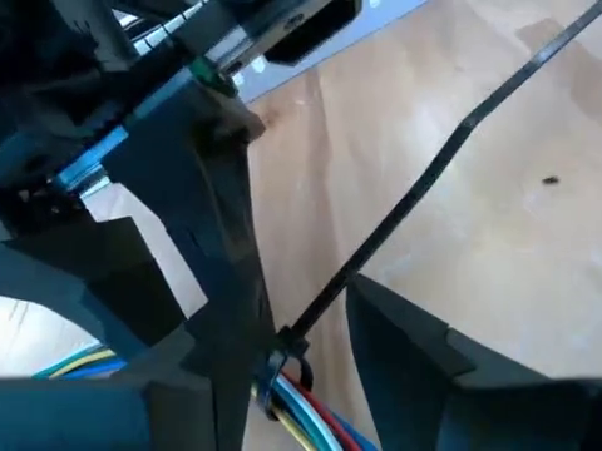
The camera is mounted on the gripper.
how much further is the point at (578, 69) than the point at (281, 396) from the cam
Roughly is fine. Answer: 37 mm.
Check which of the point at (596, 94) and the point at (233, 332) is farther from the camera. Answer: The point at (596, 94).
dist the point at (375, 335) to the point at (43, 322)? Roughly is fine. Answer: 179 mm.
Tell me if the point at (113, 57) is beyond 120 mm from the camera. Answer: Nope.
